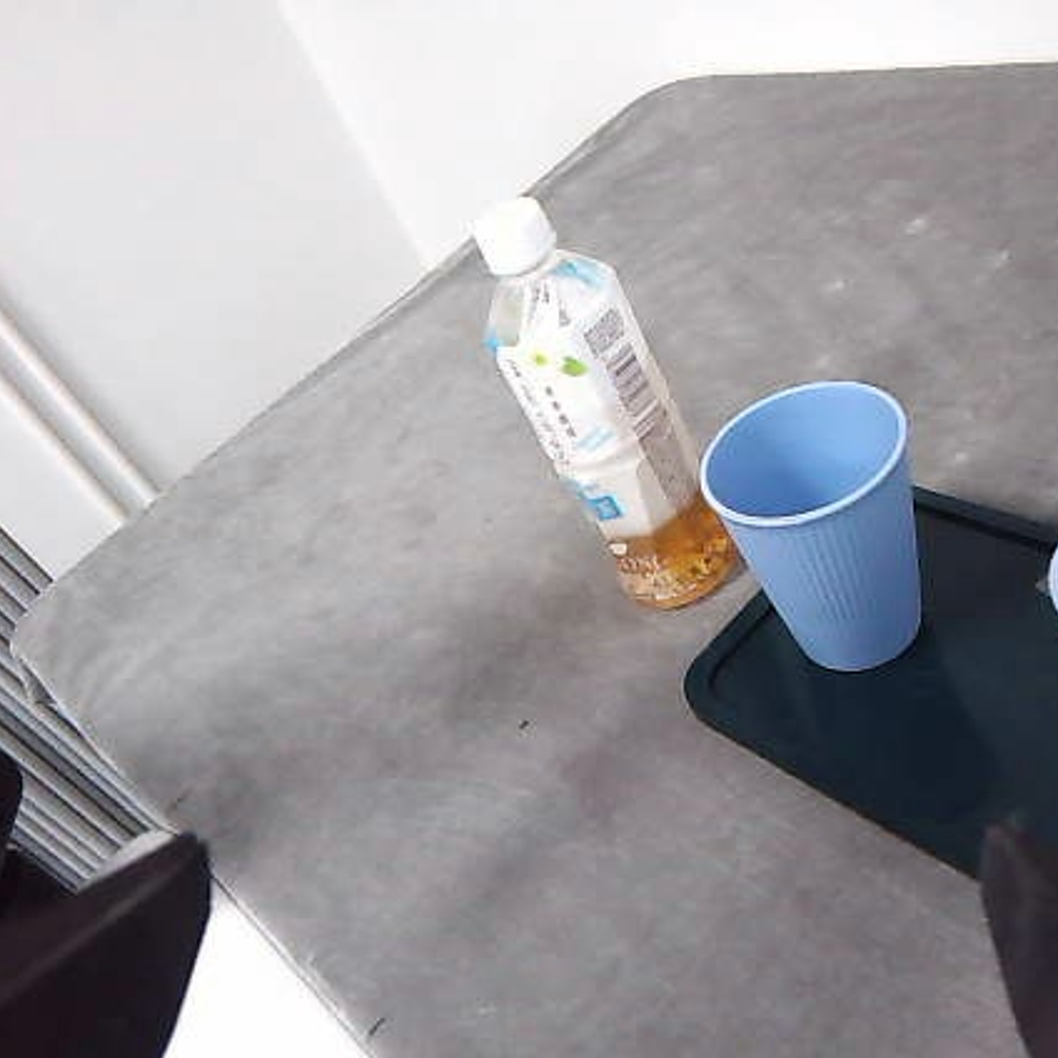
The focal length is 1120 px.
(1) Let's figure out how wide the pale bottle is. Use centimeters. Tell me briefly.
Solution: I'd say 6.3 cm.
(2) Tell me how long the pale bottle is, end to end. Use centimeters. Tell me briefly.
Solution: I'd guess 21.1 cm.
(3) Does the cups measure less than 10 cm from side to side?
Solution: Yes.
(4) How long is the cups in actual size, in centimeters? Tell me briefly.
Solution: Looks like 12.1 cm.
